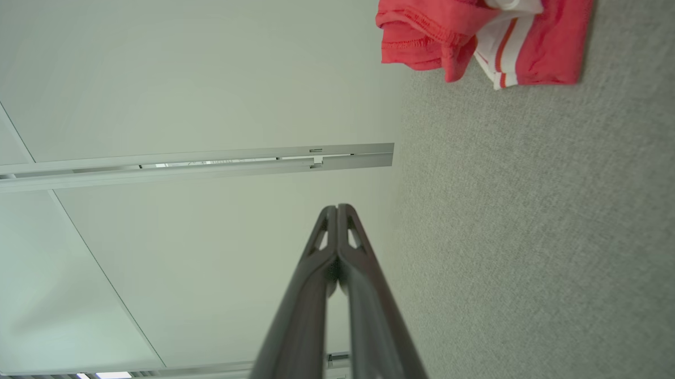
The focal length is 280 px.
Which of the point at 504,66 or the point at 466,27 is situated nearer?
the point at 466,27

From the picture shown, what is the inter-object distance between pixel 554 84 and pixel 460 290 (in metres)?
0.175

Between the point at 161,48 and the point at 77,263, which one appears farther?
the point at 77,263

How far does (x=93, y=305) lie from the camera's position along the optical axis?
3.233 ft

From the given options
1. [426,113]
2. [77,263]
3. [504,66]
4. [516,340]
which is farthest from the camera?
[77,263]

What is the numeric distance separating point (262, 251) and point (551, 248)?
2.948 ft

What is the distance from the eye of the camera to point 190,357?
4.200ft

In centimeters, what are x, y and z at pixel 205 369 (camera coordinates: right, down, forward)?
(-63.9, 87.2, 130.9)

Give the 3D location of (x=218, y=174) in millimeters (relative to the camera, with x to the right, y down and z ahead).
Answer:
(-336, -42, 779)

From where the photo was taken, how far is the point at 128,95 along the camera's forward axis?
658mm

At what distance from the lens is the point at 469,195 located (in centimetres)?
22.2

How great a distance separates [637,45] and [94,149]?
990mm

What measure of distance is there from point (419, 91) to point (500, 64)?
0.157 metres

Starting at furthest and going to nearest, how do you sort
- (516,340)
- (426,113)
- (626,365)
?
(426,113) > (516,340) > (626,365)

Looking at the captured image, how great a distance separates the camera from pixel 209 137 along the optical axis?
2.407 feet

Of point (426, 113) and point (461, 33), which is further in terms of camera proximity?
point (426, 113)

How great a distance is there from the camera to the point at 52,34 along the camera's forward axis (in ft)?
1.877

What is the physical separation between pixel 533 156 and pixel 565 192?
0.090 ft

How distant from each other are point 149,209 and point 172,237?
0.121 metres

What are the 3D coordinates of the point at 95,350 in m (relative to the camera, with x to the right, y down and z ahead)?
(-1.040, 0.697, 1.122)

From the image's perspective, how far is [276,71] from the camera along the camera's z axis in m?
0.663

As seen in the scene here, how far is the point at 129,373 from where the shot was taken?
4.077 ft

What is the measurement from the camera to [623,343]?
4.64 inches
